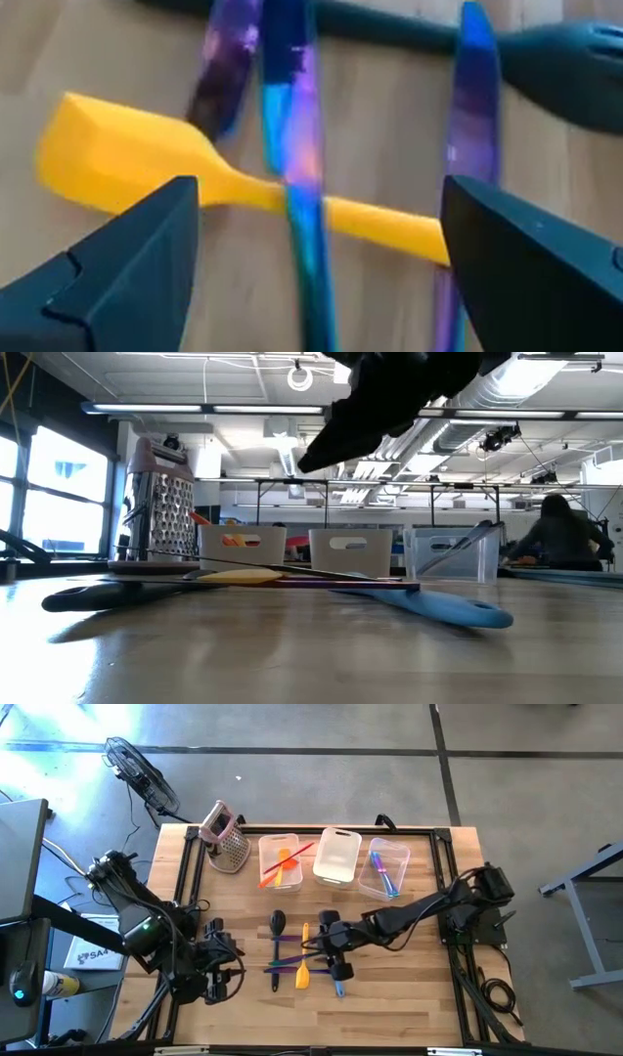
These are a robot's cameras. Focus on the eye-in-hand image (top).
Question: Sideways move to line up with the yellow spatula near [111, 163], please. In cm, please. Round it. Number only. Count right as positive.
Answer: -7

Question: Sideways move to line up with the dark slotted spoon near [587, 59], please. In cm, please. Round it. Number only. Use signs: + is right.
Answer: 12

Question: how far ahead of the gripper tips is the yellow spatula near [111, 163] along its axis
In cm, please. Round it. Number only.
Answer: 8

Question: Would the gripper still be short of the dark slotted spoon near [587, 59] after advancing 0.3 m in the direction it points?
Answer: no

